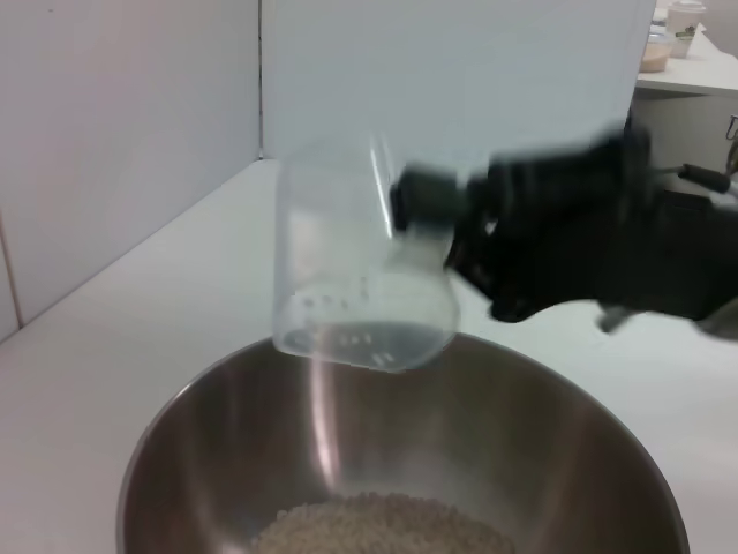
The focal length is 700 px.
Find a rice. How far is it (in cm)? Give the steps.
Pixel: (381, 526)
Edge pixels: (271, 523), (484, 523)
Span in the image = 484 − 271 = 213 px
Physical span ≈ 11.0 cm
Distance = focal length × physical span / span in the image = 700 × 11.0 / 213 = 36.2 cm
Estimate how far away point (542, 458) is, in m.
0.351
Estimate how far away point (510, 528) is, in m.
0.359
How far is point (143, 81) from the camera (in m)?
0.579
